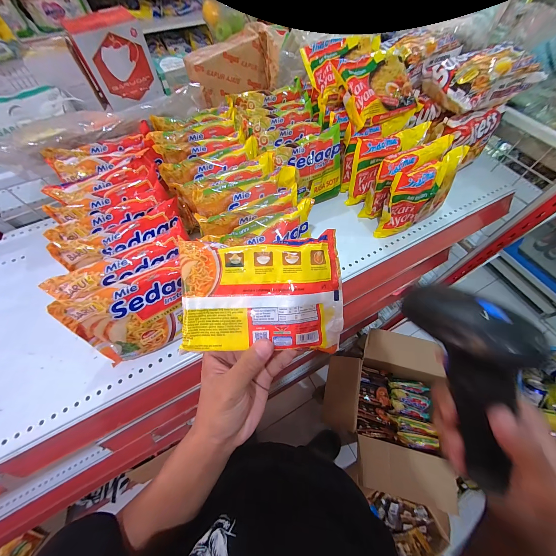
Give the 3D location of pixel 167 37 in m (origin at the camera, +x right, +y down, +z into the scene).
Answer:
(-0.592, -1.284, 1.248)

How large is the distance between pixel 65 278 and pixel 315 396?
132.5 cm

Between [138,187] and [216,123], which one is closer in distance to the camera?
[138,187]

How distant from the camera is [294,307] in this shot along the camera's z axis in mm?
207

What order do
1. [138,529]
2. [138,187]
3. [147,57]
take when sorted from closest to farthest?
[138,529] → [138,187] → [147,57]

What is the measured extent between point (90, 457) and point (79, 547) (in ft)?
1.482

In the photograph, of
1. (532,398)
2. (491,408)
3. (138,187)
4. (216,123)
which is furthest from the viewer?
(532,398)

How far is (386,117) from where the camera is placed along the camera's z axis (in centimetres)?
38.4

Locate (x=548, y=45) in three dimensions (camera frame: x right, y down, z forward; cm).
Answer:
(49.8, -42.7, 43.0)

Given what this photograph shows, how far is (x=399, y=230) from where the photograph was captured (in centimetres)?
38.5

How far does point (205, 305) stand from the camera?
21.0cm

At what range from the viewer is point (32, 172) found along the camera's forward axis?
364mm

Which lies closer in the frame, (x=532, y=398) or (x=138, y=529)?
(x=138, y=529)

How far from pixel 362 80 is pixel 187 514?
60.8 cm

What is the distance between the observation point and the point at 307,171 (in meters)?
0.382

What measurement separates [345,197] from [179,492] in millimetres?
477

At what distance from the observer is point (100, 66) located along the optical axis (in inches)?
19.24

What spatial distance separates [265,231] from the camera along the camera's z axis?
290 mm

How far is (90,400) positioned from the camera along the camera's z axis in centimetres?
27.8

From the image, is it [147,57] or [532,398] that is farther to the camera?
[532,398]

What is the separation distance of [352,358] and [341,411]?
178 millimetres

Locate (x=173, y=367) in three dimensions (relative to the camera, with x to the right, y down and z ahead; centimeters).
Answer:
(-13.4, 11.5, 29.9)

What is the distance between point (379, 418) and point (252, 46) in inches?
42.53
